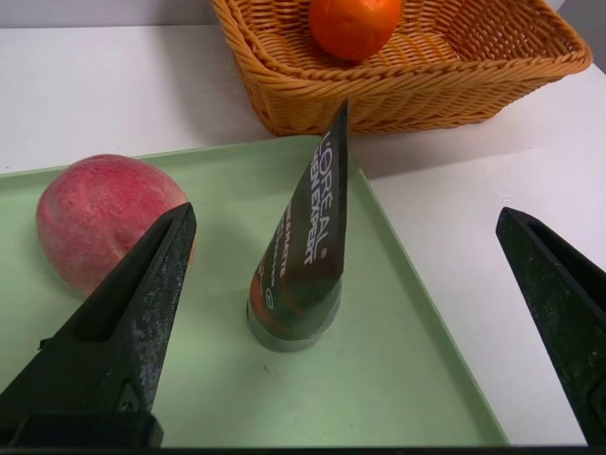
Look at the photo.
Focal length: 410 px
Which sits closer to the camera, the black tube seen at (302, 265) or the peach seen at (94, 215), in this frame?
The black tube.
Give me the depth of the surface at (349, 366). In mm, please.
About 232 millimetres.
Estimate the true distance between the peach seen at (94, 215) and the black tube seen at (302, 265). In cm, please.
About 9.7 centimetres.
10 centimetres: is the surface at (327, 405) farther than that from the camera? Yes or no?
Yes.
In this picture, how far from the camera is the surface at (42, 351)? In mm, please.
About 72 millimetres.
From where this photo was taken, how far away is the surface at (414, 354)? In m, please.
About 0.243 metres.
